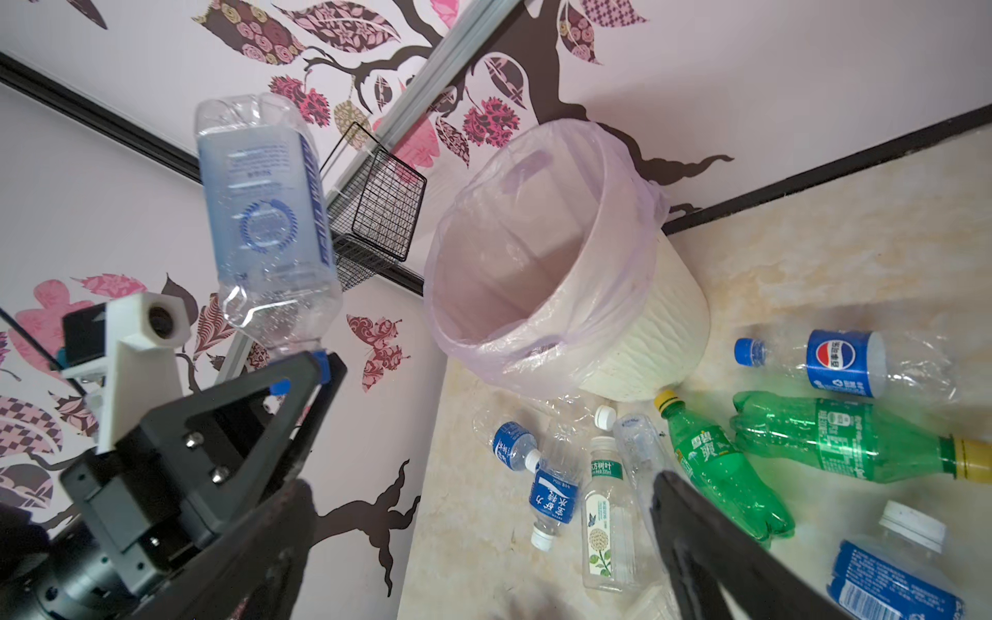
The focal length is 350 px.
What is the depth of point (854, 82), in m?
0.386
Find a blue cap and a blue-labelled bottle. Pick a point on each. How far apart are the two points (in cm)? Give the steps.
Blue cap: pixel (749, 350), depth ≈ 39.5 cm
Blue-labelled bottle: pixel (280, 287), depth ≈ 18.4 cm
Difference across the image ≈ 41.6 cm
Depth difference = 39.5 - 18.4 = 21.1 cm
Distance = √(difference across the image² + depth difference²) = √(41.6² + 21.1²) = 46.6 cm
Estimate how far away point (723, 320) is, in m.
0.460
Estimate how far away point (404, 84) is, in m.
0.479
